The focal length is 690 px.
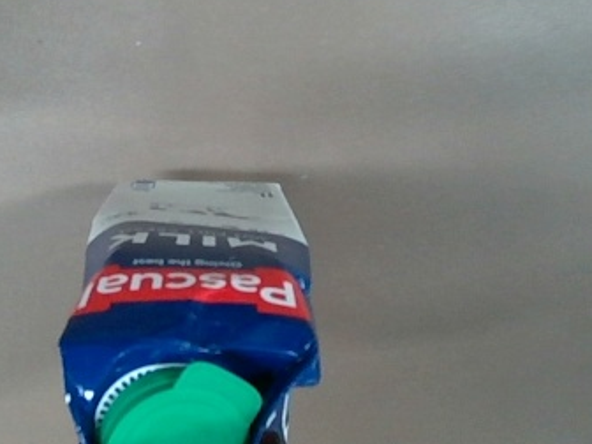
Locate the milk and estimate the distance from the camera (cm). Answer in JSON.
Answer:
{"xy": [187, 355], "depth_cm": 13.8}

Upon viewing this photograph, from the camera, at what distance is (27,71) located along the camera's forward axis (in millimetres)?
335

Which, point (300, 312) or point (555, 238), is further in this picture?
point (555, 238)

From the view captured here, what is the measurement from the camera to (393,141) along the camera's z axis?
0.37 metres

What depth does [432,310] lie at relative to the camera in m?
0.39

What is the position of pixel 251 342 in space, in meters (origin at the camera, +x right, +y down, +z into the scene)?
(-0.010, 0.025, 0.143)

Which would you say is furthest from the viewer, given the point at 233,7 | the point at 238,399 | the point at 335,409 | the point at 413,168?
the point at 335,409

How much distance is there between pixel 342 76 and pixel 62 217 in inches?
6.45

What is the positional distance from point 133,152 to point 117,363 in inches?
9.04

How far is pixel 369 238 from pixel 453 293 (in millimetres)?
58

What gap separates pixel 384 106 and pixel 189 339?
24.8cm

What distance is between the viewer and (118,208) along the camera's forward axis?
231 millimetres

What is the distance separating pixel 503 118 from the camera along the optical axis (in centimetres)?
37.2

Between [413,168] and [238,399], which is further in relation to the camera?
[413,168]

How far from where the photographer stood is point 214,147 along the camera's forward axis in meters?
0.35

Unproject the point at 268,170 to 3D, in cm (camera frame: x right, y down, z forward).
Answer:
(-1.5, -2.7, 36.1)

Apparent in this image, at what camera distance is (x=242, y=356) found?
142 millimetres

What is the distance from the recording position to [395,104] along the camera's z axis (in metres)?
0.36
